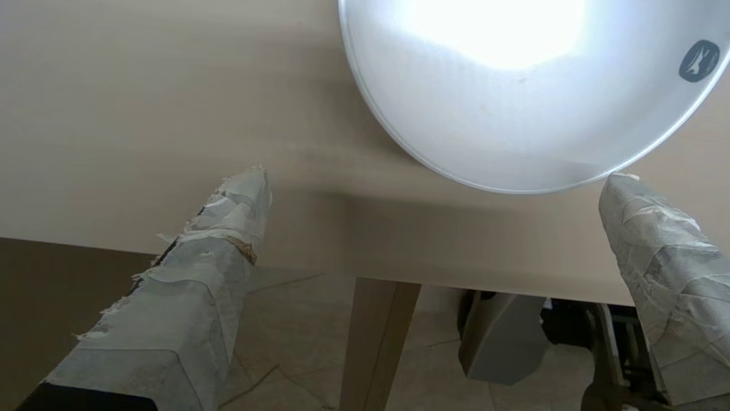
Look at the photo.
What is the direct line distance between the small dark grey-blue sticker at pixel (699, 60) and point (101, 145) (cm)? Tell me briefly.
It's about 23.3 cm.
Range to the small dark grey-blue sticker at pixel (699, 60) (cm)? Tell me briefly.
I'd say 13.7 cm.
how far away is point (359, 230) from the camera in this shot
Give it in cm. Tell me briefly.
Maybe 23.1 cm.
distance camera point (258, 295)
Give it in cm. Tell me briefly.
Its depth is about 134.3 cm.
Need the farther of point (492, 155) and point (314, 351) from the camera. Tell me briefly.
Point (314, 351) is further.
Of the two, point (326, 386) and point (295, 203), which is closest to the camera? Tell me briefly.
Point (295, 203), I think.
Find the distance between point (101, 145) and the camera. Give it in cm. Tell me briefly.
The depth is 21.9 cm.
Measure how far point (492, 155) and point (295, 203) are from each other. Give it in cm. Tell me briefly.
Straight line: 10.3 cm.
